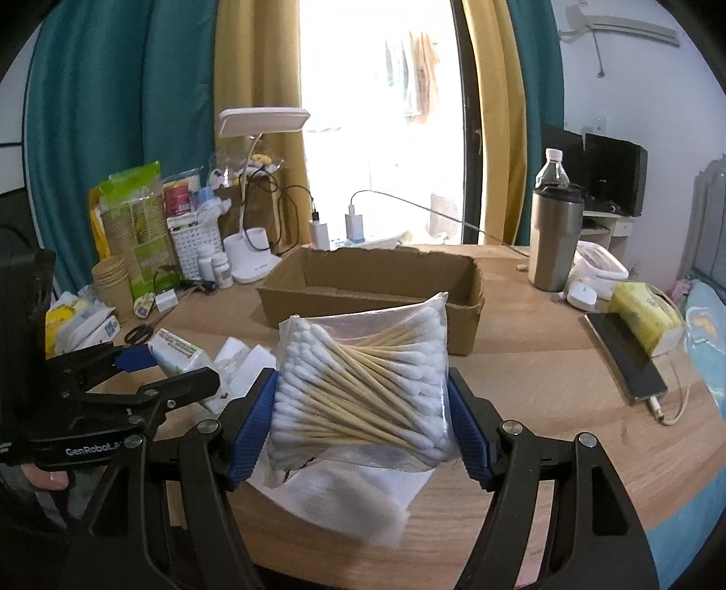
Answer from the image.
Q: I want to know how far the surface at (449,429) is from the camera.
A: Estimated at 0.087 m.
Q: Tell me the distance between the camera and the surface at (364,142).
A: The camera is 1.726 m from the surface at (364,142).
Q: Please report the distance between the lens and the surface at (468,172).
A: The depth is 1.158 m.
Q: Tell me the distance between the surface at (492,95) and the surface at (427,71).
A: They're about 0.805 m apart.
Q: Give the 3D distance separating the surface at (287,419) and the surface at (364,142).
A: I get 1.972 m.
